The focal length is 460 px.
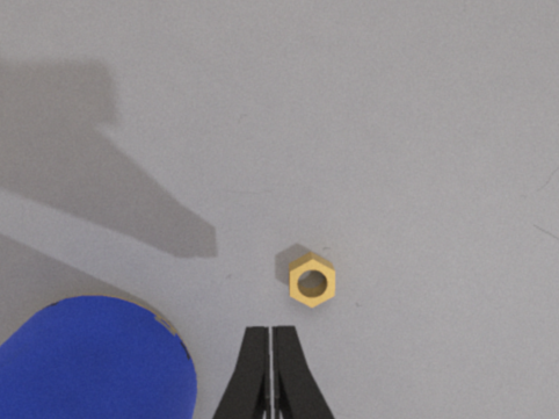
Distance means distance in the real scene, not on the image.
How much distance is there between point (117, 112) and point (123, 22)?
1.13 inches

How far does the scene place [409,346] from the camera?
0.587 feet

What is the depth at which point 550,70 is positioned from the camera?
155 mm

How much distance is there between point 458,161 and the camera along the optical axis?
0.530ft

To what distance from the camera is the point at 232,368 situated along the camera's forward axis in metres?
0.18

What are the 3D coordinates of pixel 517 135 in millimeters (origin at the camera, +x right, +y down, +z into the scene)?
(81, -25, 160)

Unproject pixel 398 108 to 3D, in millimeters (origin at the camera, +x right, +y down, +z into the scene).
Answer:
(40, -34, 157)

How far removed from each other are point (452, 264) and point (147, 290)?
0.11 meters

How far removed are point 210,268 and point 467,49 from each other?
11.6cm

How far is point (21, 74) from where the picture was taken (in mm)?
150

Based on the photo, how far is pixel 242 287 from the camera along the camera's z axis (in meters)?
0.17

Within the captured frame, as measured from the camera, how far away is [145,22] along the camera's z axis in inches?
5.80

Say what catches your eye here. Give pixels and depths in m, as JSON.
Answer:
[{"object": "nut", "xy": [317, 291], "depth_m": 0.167}]

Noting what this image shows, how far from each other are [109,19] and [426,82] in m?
0.11

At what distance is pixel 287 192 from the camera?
0.16 m
